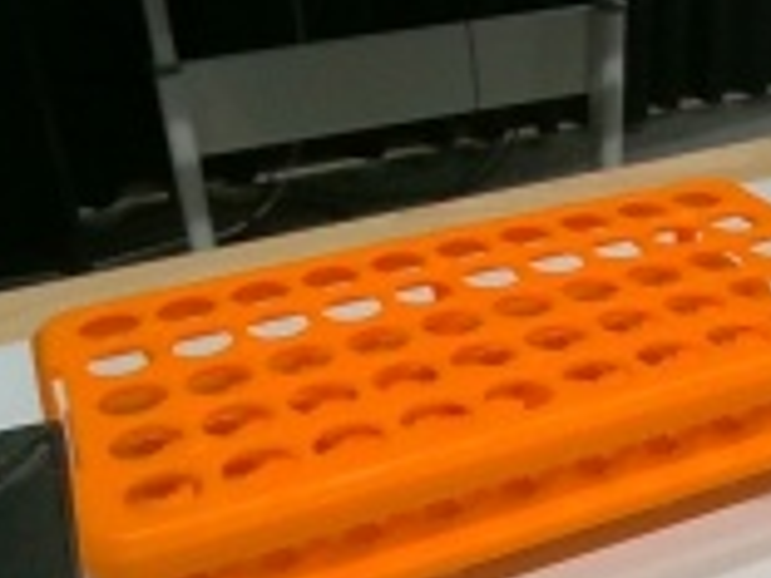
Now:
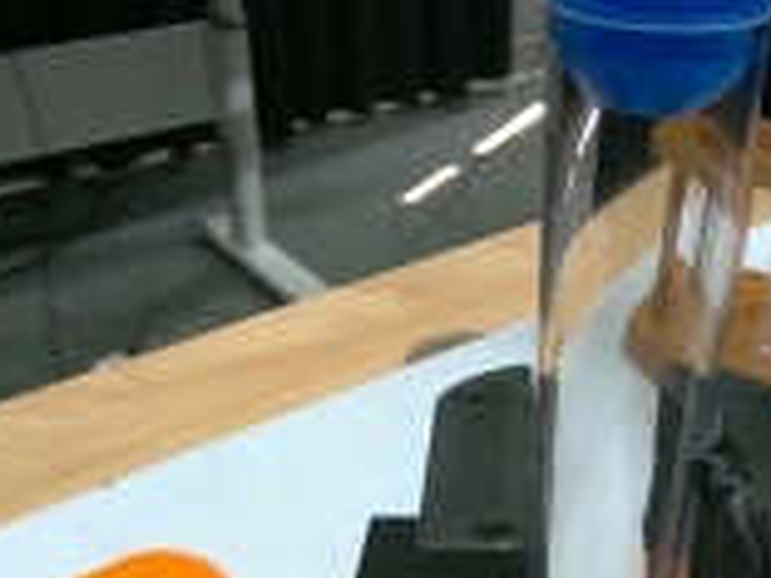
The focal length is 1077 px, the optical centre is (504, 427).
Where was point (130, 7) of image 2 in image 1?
out of view
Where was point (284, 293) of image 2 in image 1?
hidden
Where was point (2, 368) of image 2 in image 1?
hidden
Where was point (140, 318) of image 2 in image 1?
hidden
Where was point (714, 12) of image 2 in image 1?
out of view
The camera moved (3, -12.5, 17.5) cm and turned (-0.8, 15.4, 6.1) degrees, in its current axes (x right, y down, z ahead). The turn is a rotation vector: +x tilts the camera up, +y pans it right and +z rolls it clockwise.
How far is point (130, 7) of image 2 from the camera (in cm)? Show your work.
Same point in image 1: out of view, so can't triangulate
Depth by eye ≈ 194.9 cm
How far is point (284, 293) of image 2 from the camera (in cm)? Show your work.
Same point in image 1: hidden, so can't triangulate
Depth by eye ≈ 170.8 cm
